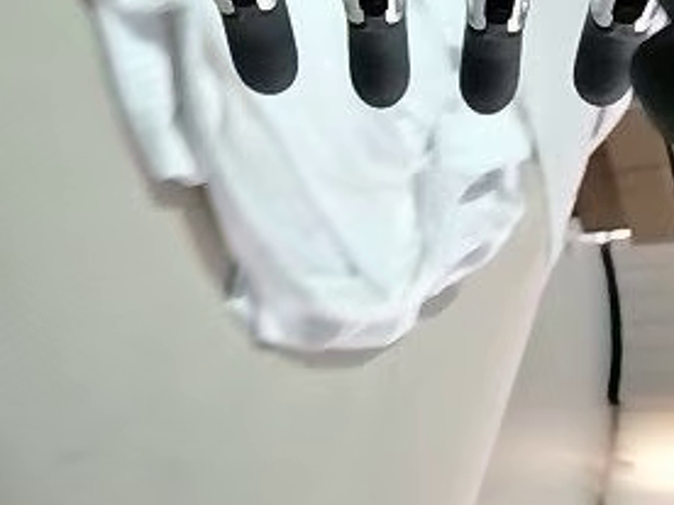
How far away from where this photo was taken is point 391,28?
6.36 inches

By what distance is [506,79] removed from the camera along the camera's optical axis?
0.162 m

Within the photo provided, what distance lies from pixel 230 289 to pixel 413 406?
0.179 m

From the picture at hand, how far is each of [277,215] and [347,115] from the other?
59mm

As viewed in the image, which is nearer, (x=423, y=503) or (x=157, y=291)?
(x=157, y=291)

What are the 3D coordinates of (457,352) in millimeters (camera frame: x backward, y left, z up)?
(-539, -88, -72)

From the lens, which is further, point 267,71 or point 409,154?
point 409,154

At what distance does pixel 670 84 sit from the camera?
0.209 feet

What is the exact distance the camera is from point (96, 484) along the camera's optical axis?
1.095 ft

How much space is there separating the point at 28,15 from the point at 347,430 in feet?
0.863

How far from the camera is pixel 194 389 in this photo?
35.7 centimetres

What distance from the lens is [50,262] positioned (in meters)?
0.309

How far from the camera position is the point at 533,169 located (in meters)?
0.664

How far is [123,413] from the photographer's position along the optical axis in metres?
0.336

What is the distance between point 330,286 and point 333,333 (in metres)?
0.031

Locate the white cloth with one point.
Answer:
(357, 189)

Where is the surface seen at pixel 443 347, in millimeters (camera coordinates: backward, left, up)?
(-520, -75, -66)
